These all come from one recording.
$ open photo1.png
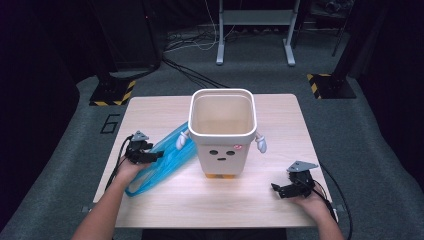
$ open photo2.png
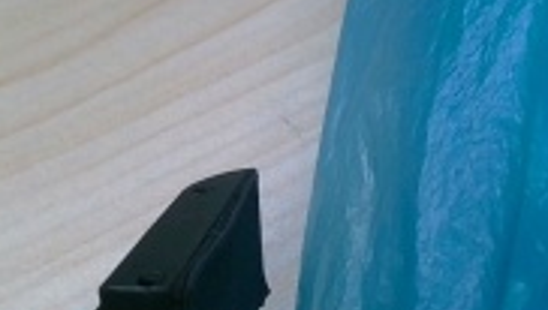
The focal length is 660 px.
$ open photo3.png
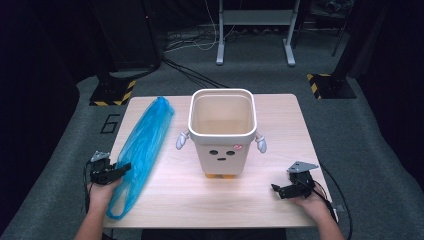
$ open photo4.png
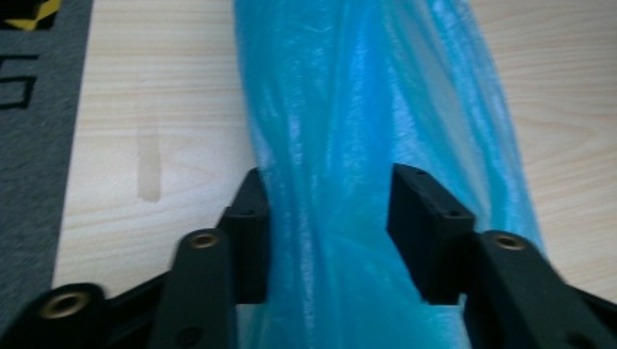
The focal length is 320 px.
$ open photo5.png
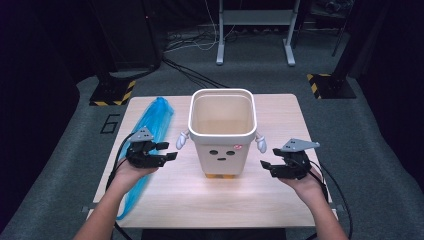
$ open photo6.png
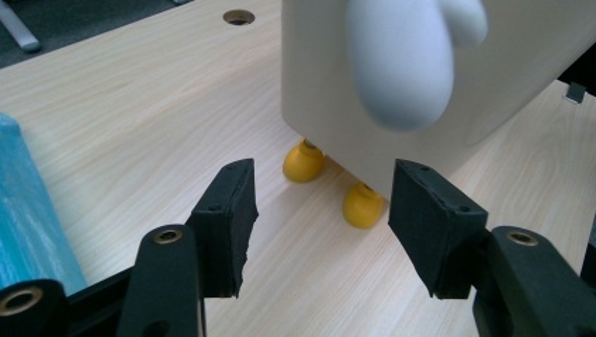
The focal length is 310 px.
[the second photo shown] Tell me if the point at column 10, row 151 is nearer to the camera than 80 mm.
no
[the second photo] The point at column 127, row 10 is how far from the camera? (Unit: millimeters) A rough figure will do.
I'd estimate 180 mm.
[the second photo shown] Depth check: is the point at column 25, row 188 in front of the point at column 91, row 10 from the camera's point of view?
yes
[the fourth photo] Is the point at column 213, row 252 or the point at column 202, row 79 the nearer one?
The point at column 213, row 252 is closer.
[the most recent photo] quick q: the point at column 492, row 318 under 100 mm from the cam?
yes
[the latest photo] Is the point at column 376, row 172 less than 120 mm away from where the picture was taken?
no
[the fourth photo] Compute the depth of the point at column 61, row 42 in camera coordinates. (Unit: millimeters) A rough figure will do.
I'd say 1004 mm.
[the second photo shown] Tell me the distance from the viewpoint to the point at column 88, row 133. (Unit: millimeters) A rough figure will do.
Close to 161 mm.
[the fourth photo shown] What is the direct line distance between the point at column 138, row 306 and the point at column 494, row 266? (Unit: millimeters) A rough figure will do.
My estimate is 71 mm.
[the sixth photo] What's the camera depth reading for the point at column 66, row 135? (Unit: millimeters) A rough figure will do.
308 mm, roughly.
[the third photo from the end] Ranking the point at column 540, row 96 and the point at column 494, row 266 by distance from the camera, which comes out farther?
The point at column 540, row 96 is deeper.
